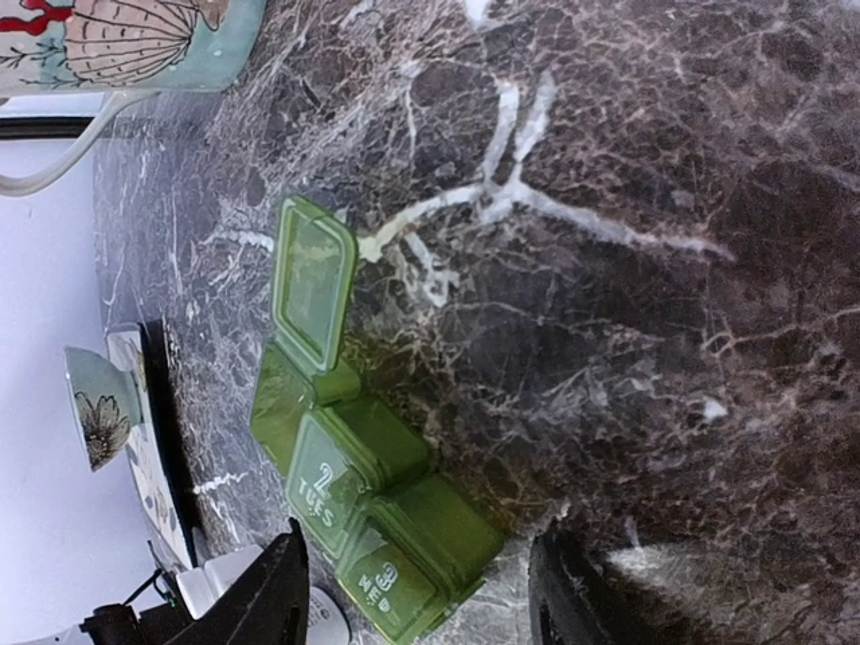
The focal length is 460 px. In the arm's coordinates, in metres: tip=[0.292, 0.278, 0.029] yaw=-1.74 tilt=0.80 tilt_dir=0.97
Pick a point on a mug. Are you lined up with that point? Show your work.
Mug: pixel (132, 50)
Going straight down, the gripper lands at: (419, 557)
Offset right in the image ≈ -0.118 m
Offset up in the image ≈ 0.150 m
Image right, in the arm's axes = (cos(yaw), sin(yaw)) = (cos(-1.74), sin(-1.74)) = (-0.168, -0.986)
Image up, in the arm's axes = (-sin(yaw), cos(yaw)) = (0.986, -0.168)
Move = offset right · image right + offset up · image up = -0.118 · (-0.168, -0.986) + 0.150 · (0.986, -0.168) = (0.168, 0.091) m
Target = tip + move = (0.292, 0.278) + (0.168, 0.091) = (0.460, 0.369) m
Distance to move = √(0.168² + 0.091²) = 0.191 m
Lined up (within 0.02 m)? 0.191 ≥ 0.02, so no
